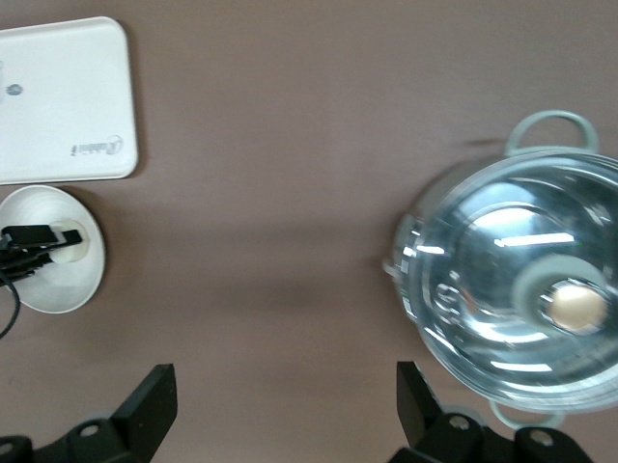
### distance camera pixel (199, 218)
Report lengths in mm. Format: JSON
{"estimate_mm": 533}

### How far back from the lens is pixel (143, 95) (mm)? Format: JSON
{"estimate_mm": 522}

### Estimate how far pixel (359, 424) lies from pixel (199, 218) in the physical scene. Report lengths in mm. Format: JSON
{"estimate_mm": 372}

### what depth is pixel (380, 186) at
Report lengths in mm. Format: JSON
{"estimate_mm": 478}

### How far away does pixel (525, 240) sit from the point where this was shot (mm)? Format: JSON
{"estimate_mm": 418}

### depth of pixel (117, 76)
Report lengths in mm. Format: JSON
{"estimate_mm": 522}

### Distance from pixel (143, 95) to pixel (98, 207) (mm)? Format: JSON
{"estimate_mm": 181}

